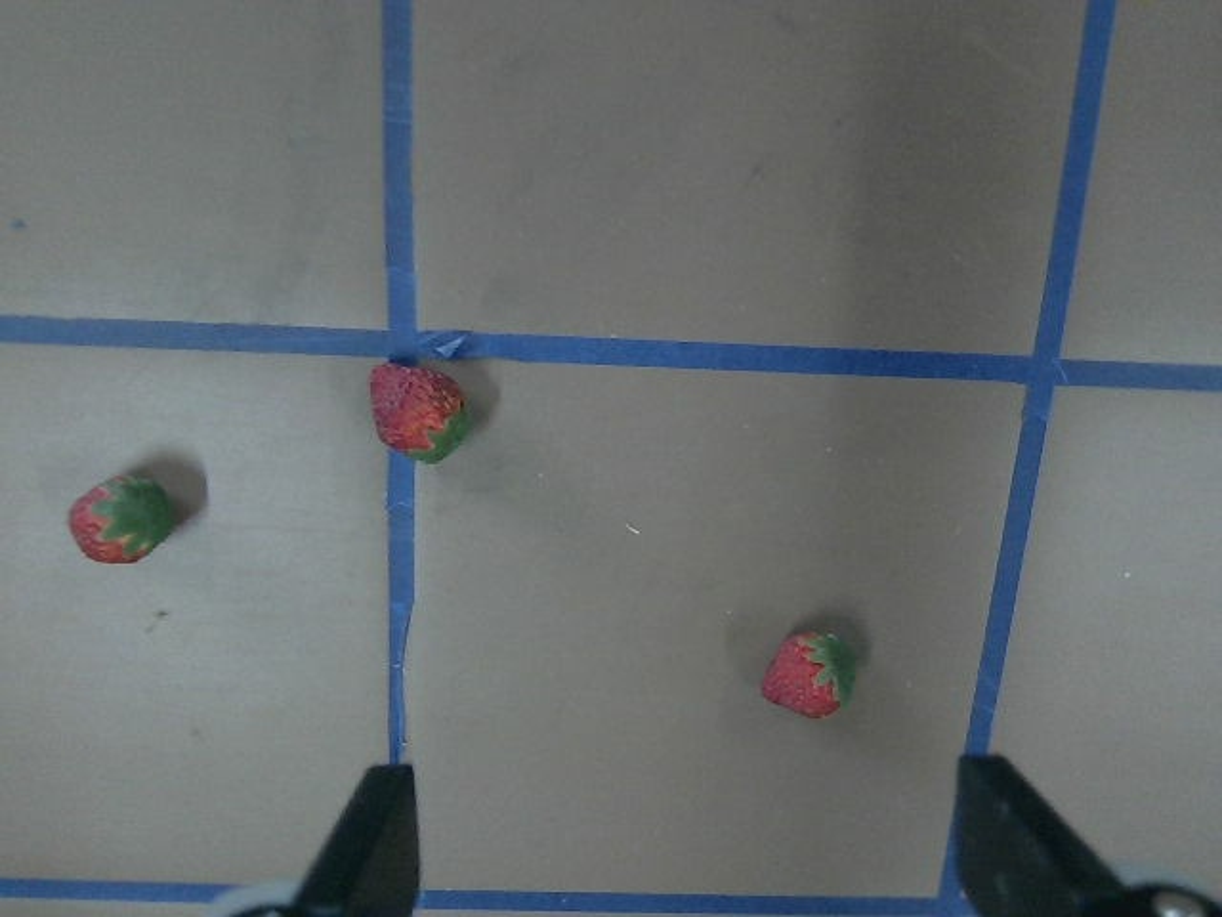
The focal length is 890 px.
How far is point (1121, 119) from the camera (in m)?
0.305
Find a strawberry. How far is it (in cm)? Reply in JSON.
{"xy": [808, 679], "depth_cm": 32.8}
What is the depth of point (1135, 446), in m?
0.336
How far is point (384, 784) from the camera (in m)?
0.137
